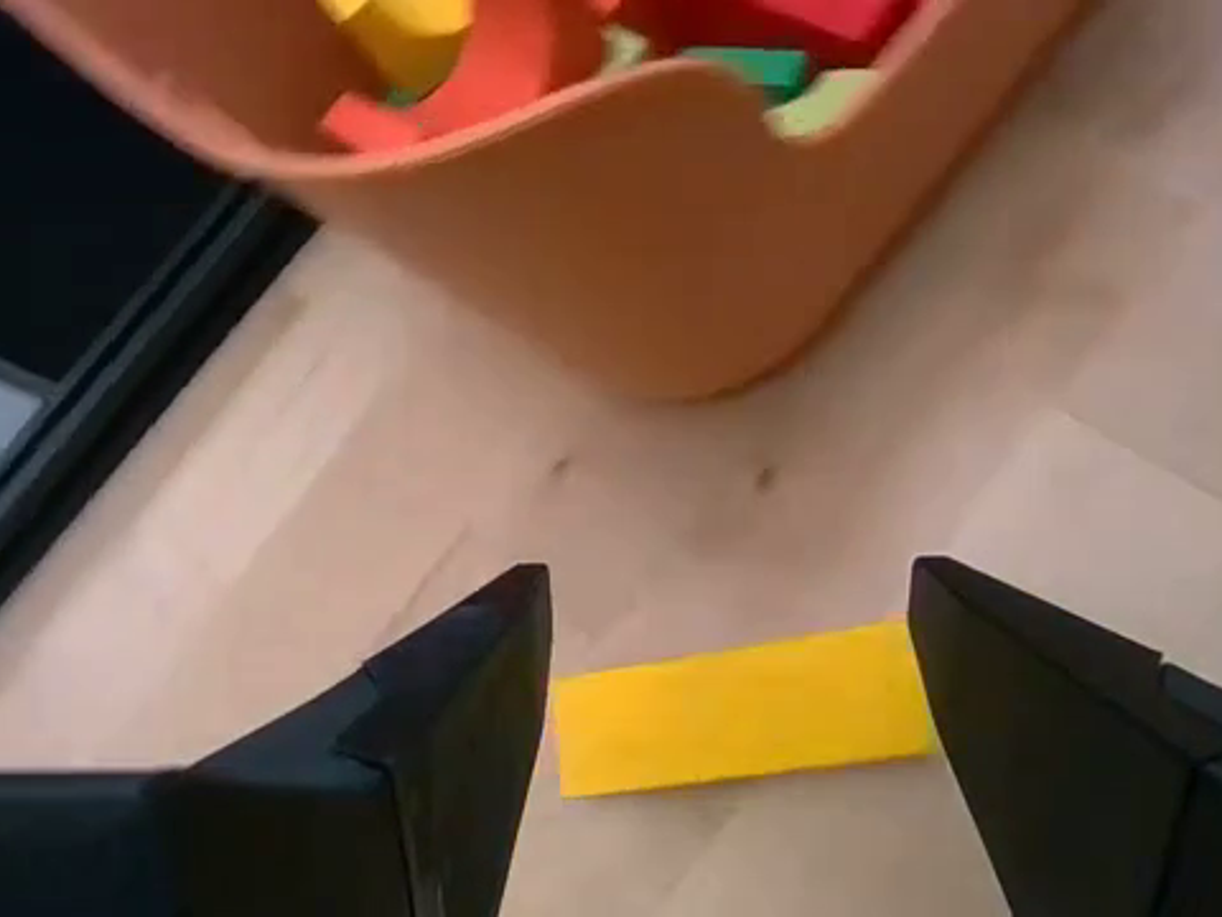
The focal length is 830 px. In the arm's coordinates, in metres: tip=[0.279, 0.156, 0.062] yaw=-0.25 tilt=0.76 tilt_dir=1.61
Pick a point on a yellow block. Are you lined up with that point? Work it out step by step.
Yellow block: at (798, 704)
Where the gripper would land if lowered vertically: (780, 667)
Error right in the picture ≈ 0.003 m
Error up in the picture ≈ -0.007 m
Picture right, in the arm's axes = (cos(yaw), sin(yaw)) = (cos(-0.25), sin(-0.25)) = (0.969, -0.247)
Picture up, in the arm's axes = (-sin(yaw), cos(yaw)) = (0.247, 0.969)
Move = error right * picture right + error up * picture up = 0.003 * (0.969, -0.247) + (-0.007) * (0.247, 0.969) = (0.001, -0.008) m
Goal = tip + move = (0.279, 0.156) + (0.001, -0.008) = (0.280, 0.148) m
Distance to move = sqrt(0.001^2 + (-0.008)^2) = 0.008 m
Lined up (within 0.02 m)? 0.008 < 0.02, so yes
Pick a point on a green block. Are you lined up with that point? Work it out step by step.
Green block: at (775, 72)
Where the gripper would land if lowered vertically: (780, 667)
Error right in the picture ≈ 0.011 m
Error up in the picture ≈ 0.124 m
Picture right, in the arm's axes = (cos(yaw), sin(yaw)) = (cos(-0.25), sin(-0.25)) = (0.969, -0.247)
Picture up, in the arm's axes = (-sin(yaw), cos(yaw)) = (0.247, 0.969)
Move = error right * picture right + error up * picture up = 0.011 * (0.969, -0.247) + 0.124 * (0.247, 0.969) = (0.041, 0.117) m
Goal = tip + move = (0.279, 0.156) + (0.041, 0.117) = (0.320, 0.273) m
Distance to move = sqrt(0.041^2 + 0.117^2) = 0.124 m
Lined up (within 0.02 m)? 0.124 >= 0.02, so no
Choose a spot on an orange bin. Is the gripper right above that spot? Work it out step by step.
Orange bin: at (660, 238)
Where the gripper would land if lowered vertically: (780, 667)
Error right in the picture ≈ -0.005 m
Error up in the picture ≈ 0.050 m
Picture right, in the arm's axes = (cos(yaw), sin(yaw)) = (cos(-0.25), sin(-0.25)) = (0.969, -0.247)
Picture up, in the arm's axes = (-sin(yaw), cos(yaw)) = (0.247, 0.969)
Move = error right * picture right + error up * picture up = -0.005 * (0.969, -0.247) + 0.050 * (0.247, 0.969) = (0.008, 0.050) m
Goal = tip + move = (0.279, 0.156) + (0.008, 0.050) = (0.287, 0.206) m
Distance to move = sqrt(0.008^2 + 0.050^2) = 0.051 m
Lined up (within 0.02 m)? 0.051 >= 0.02, so no
